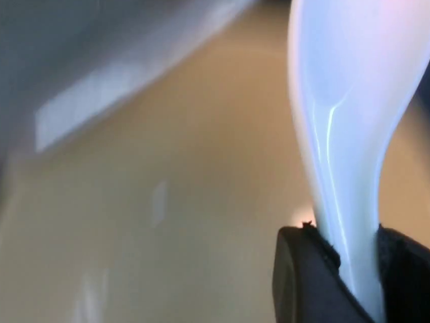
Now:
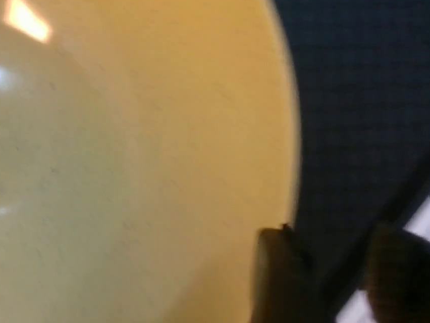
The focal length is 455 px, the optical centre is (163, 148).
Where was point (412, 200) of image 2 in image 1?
out of view
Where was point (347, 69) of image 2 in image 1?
out of view
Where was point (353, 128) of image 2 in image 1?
out of view
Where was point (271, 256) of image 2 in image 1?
on the gripper
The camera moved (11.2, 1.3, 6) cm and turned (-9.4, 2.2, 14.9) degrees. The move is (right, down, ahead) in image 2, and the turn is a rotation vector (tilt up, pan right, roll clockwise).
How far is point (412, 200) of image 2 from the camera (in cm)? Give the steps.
Match in image 1: out of view, so can't triangulate
Depth: about 25.4 cm
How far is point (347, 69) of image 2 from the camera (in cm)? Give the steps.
Match in image 1: out of view, so can't triangulate
Depth: about 24.8 cm
